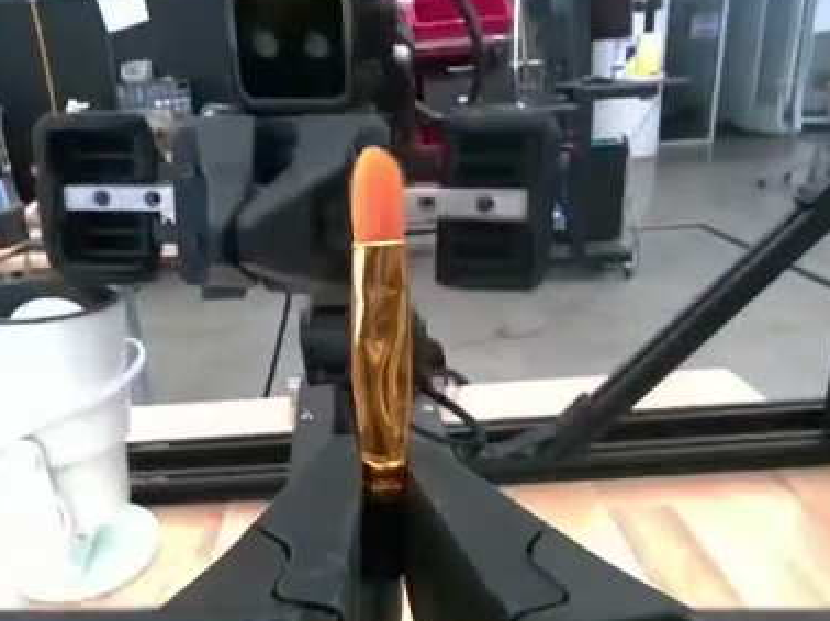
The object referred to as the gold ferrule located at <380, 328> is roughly 34 millimeters long.
